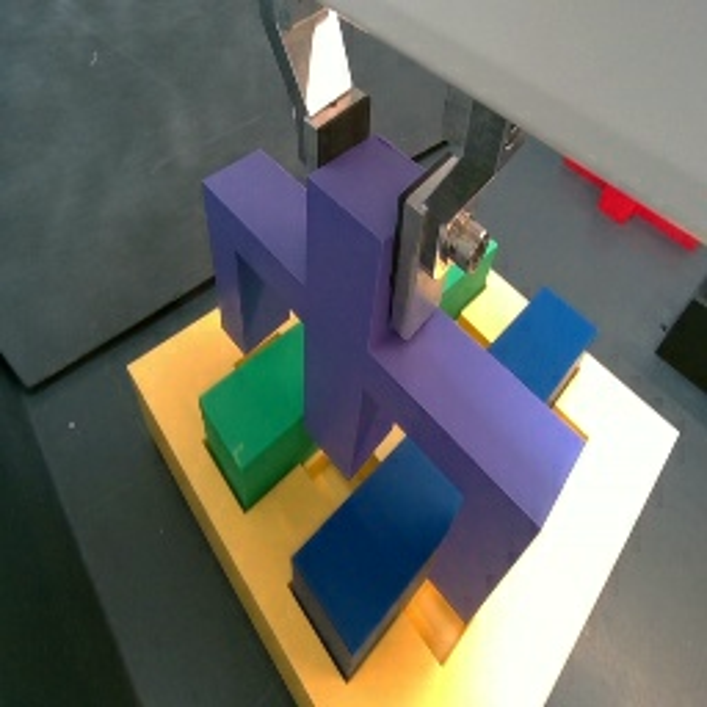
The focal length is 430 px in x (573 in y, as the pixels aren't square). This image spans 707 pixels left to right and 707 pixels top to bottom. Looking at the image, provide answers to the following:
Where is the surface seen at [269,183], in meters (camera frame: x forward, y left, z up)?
(0.181, 0.032, 0.054)

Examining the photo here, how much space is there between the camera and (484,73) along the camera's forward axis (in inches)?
2.74

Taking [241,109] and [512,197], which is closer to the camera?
[241,109]

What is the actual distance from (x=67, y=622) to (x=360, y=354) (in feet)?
0.550

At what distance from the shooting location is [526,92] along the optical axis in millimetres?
66

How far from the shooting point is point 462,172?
0.106 m

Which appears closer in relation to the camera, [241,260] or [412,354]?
[412,354]

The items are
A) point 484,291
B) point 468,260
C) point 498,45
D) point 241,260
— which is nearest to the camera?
point 498,45

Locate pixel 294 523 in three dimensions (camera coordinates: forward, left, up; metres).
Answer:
(0.208, 0.025, -0.060)

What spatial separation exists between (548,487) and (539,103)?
0.086 m

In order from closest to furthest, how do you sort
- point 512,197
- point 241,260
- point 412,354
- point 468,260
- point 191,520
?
point 468,260 → point 412,354 → point 241,260 → point 191,520 → point 512,197

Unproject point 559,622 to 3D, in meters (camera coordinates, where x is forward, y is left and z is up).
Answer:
(0.193, -0.097, -0.090)

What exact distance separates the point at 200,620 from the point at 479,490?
0.174 meters

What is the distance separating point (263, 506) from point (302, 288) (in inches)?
3.75

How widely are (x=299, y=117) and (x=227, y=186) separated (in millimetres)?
59

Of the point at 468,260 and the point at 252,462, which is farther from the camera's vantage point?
the point at 252,462

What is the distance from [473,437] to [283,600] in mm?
109

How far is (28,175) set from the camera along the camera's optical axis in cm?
28.4

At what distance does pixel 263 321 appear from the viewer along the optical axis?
0.219 meters

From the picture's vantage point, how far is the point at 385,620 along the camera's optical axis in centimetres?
16.3

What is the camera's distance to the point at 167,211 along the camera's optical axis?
1.093 feet

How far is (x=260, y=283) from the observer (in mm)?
204

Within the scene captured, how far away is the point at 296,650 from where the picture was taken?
0.590ft
